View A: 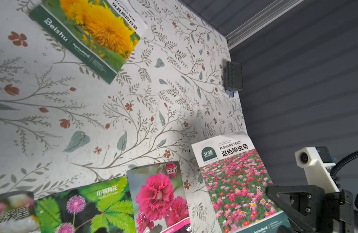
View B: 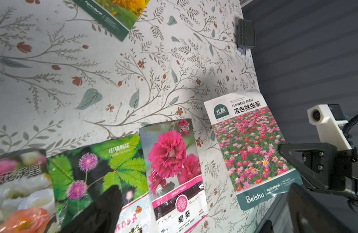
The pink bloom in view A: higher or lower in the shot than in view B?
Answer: Lower
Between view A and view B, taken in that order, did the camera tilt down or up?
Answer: Down
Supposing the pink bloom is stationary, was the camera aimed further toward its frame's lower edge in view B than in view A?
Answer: Yes
